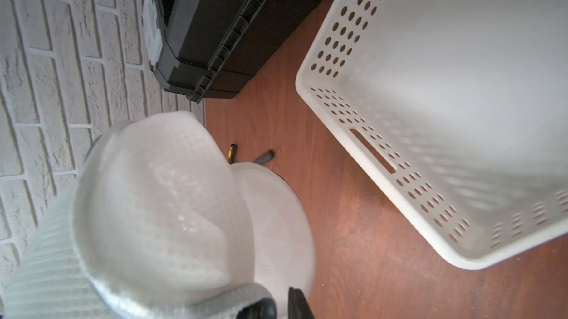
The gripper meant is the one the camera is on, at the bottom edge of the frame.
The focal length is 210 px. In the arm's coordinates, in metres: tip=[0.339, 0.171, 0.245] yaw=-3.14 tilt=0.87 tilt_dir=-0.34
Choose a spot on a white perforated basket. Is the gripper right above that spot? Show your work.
White perforated basket: at (455, 81)
Where the gripper would land: (425, 201)
Gap right in the image ≈ 0.011 m
Gap up in the image ≈ 0.122 m
Image right, in the arm's axes = (cos(yaw), sin(yaw)) = (cos(-3.14), sin(-3.14)) = (-1.000, -0.002)
Image up, in the arm's axes = (-sin(yaw), cos(yaw)) = (0.002, -1.000)
Move = gap right × image right + gap up × image up = 0.011 × (-1.000, -0.002) + 0.122 × (0.002, -1.000) = (-0.011, -0.122) m
New position = tip + move = (0.339, 0.171) + (-0.011, -0.122) = (0.328, 0.049) m
Distance to move = √((-0.011)² + (-0.122)²) = 0.122 m
Lined up (within 0.02 m)? 0.122 ≥ 0.02, so no
